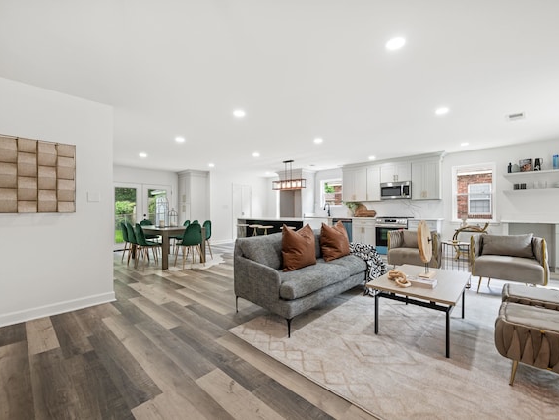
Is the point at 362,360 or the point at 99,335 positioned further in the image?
the point at 99,335

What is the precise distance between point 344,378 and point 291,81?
279 cm

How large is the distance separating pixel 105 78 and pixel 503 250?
18.6ft

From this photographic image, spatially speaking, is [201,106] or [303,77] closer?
[303,77]

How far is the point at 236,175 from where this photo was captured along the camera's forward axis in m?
9.80

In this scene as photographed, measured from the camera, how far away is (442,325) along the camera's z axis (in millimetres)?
2619

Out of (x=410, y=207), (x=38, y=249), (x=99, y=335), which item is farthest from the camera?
(x=410, y=207)

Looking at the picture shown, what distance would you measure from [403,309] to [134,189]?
8278mm

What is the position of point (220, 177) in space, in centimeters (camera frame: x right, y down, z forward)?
(-214, -118, 936)

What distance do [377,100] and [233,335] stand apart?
321 cm

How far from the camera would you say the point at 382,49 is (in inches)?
87.8

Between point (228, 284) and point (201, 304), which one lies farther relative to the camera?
point (228, 284)

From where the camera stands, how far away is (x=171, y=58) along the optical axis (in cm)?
239

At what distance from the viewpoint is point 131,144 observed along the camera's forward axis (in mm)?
5400

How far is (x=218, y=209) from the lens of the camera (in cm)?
926

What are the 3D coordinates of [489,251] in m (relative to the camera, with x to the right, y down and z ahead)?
(3.20, 0.63, 3.92)

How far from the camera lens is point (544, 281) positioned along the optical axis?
329 cm

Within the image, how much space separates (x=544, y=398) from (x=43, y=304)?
4525 millimetres

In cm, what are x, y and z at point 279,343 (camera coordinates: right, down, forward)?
(0, 119, 230)

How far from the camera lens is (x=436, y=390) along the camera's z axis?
1709mm

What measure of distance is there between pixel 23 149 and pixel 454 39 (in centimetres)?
431

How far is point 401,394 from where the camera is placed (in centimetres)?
167

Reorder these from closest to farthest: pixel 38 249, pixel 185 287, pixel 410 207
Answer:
pixel 38 249
pixel 185 287
pixel 410 207
